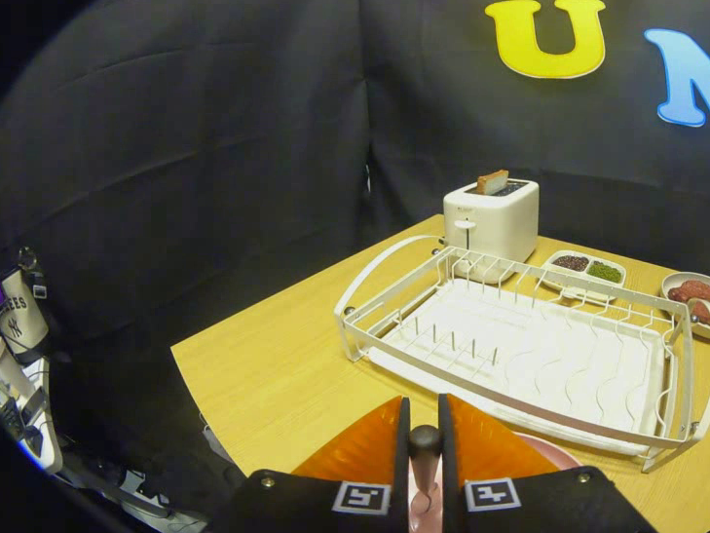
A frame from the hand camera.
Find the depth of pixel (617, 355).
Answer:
28.9 cm.
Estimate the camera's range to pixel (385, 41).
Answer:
80.7 cm.
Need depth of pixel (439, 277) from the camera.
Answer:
51.4 cm.
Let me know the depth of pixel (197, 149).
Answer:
73.4 cm.
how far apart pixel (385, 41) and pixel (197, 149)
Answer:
70.3 cm.
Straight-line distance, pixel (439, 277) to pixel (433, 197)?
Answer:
52.0 cm.
